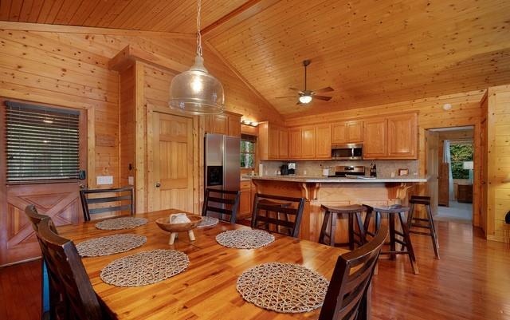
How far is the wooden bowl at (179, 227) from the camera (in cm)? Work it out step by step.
Opposite edges: (155, 223), (201, 220)
Actual size: about 27.2 cm
Size in the image = sqrt((201 - 155)^2 + (223 - 220)^2) = 46 px
Focal length: about 230 px
Distance = focal length * actual size / size in the image = 230 * 27.2 / 46 = 136.0 cm
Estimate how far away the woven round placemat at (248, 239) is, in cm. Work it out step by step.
Opposite edges: (215, 238), (274, 238)
Actual size: about 38.6 cm
Size in the image = 274 - 215 = 59 px
Distance = focal length * actual size / size in the image = 230 * 38.6 / 59 = 150.5 cm
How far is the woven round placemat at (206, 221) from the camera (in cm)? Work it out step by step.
Opposite edges: (199, 222), (219, 221)
Actual size: about 16.1 cm
Size in the image = sqrt((219 - 199)^2 + (222 - 221)^2) = 20 px
Distance = focal length * actual size / size in the image = 230 * 16.1 / 20 = 185.2 cm
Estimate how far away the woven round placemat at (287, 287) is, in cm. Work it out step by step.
Opposite edges: (236, 280), (326, 294)
Actual size: about 35.6 cm
Size in the image = sqrt((326 - 236)^2 + (294 - 280)^2) = 91 px
Distance = focal length * actual size / size in the image = 230 * 35.6 / 91 = 90.0 cm
